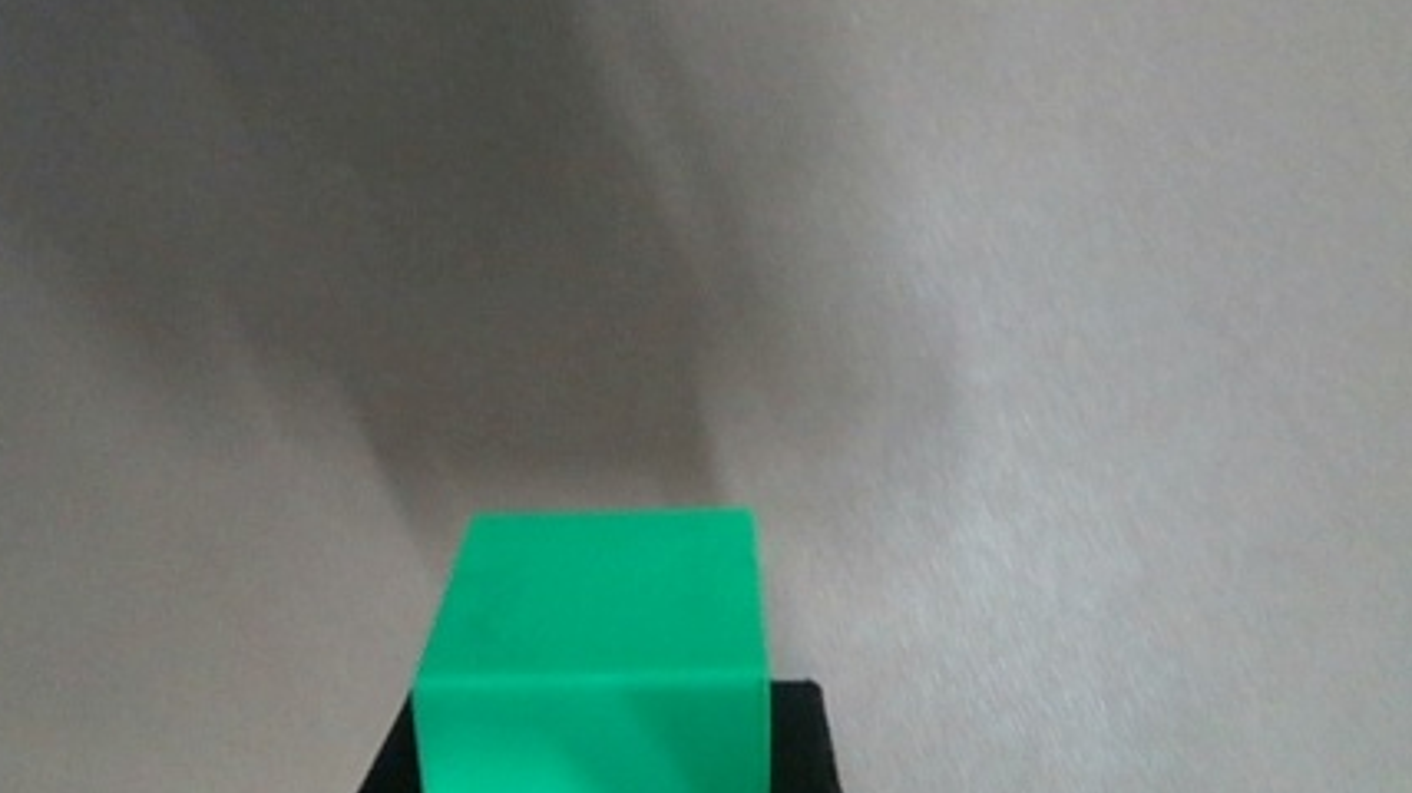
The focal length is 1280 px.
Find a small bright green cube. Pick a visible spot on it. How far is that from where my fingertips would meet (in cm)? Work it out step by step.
Where the fingertips would meet: at (615, 748), depth ≈ 16.4 cm
Small bright green cube: at (593, 698), depth ≈ 12.0 cm
Forward = object depth − fingertip depth = 12.0 − 16.4 = -4.4 cm
Right of the fingertips ≈ 0.1 cm
Down from the fingertips ≈ -2.1 cm
Total distance = √(forward² + right² + down²) = √((-4.4)² + 0.1² + (-2.1)²) = 4.9 cm
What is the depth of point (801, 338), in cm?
20.0
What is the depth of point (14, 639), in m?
0.211
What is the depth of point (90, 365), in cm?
20.4
